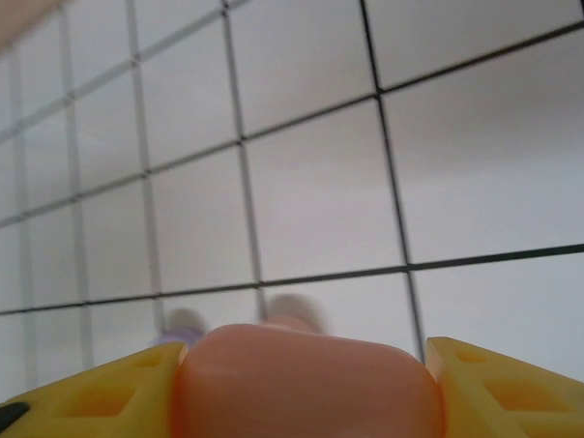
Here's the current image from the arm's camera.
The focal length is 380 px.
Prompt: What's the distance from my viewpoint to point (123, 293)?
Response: About 0.327 meters

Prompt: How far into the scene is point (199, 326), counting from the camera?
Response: About 0.281 meters

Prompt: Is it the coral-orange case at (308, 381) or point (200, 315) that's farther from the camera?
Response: Point (200, 315)

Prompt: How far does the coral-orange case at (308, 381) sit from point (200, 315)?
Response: About 0.222 meters

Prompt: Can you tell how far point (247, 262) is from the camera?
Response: About 0.261 meters

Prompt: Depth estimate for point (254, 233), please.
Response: About 0.259 meters

